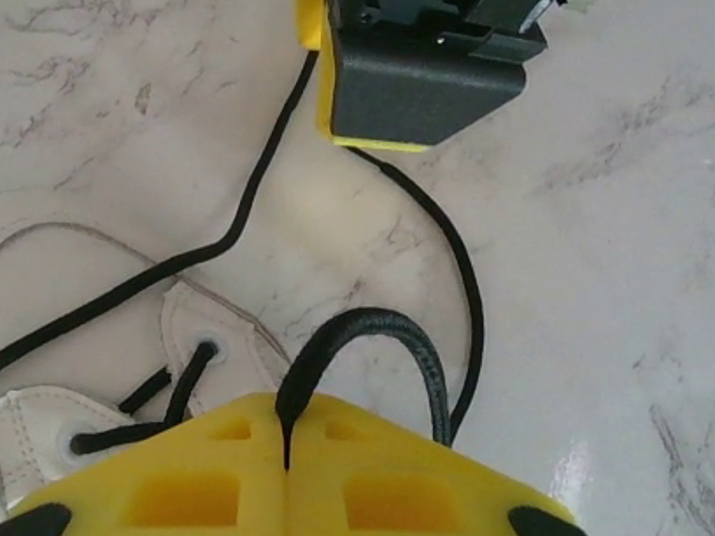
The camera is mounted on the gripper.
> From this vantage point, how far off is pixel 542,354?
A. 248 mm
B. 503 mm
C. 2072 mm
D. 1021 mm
A
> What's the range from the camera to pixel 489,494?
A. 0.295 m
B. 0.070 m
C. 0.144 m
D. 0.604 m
B
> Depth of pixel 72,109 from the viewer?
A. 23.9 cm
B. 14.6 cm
A
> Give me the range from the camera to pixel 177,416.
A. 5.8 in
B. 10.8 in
A
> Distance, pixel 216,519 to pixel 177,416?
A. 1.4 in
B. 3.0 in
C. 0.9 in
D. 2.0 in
B
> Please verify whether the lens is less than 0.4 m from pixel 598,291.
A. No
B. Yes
B
